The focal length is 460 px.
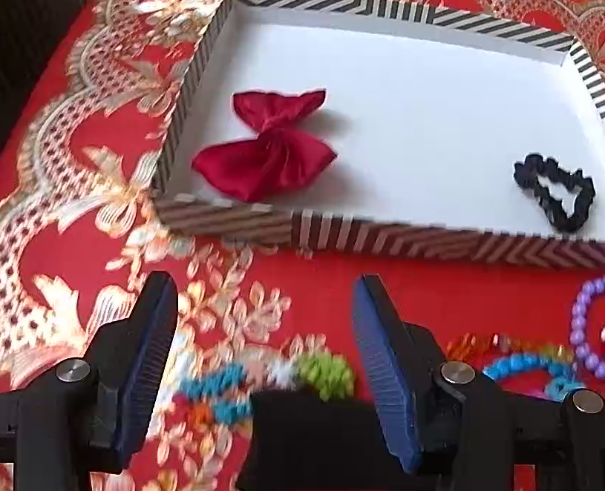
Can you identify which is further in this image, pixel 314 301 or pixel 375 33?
pixel 375 33

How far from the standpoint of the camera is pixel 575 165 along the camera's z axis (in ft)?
0.997

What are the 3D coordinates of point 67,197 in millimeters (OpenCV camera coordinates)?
(-153, -28, 272)

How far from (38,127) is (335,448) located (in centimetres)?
30.2

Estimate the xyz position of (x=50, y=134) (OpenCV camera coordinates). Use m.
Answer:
(-0.188, -0.079, 0.299)

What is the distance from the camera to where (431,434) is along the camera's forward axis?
0.073m

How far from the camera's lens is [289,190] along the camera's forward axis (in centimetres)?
27.9

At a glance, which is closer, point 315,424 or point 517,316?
point 315,424

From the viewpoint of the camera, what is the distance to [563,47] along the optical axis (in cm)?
35.1

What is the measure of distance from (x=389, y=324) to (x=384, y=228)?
137 mm

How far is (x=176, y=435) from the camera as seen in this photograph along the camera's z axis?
206 mm

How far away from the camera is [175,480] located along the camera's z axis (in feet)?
0.636

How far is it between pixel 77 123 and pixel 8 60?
0.246 meters

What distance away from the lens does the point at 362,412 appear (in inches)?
7.45

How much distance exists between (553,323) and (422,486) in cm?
12.4

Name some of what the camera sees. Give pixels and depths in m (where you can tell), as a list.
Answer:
- red satin bow (265, 154): 0.264 m
- shallow striped-rim white tray (417, 10): 0.347 m
- black scrunchie (556, 191)

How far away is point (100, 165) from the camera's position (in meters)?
0.287

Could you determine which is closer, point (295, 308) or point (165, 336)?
point (165, 336)
